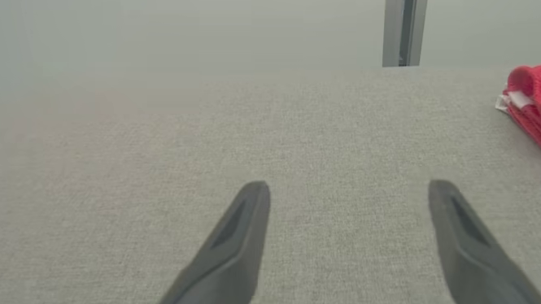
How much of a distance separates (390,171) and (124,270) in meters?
0.16

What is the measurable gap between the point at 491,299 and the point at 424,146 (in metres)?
0.22

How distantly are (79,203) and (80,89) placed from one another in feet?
0.69

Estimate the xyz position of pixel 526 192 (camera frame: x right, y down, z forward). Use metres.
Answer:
(0.155, 0.024, 0.218)

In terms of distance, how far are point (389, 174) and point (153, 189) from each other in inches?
5.89

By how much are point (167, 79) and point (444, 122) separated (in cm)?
28.3

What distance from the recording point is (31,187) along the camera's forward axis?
0.30 metres

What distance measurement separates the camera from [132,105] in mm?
391

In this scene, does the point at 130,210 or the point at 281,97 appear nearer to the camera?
the point at 130,210

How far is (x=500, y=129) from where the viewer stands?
277 millimetres

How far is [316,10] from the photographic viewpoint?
673mm

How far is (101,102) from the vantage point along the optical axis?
0.41 m

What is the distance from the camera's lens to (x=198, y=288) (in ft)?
0.24

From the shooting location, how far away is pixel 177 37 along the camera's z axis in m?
0.73

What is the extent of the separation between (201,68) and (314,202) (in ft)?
1.85

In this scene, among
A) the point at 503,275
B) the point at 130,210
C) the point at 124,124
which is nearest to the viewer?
the point at 503,275

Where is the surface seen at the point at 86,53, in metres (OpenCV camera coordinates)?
(-0.309, -0.170, 0.764)

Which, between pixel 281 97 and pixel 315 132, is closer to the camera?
pixel 315 132

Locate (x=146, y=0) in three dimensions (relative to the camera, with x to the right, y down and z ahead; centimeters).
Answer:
(-19.5, -24.5, 70.1)

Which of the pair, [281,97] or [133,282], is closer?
[133,282]

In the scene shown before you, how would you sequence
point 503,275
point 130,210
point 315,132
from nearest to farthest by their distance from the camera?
point 503,275
point 130,210
point 315,132

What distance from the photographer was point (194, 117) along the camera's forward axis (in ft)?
1.16

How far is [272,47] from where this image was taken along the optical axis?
71.8cm
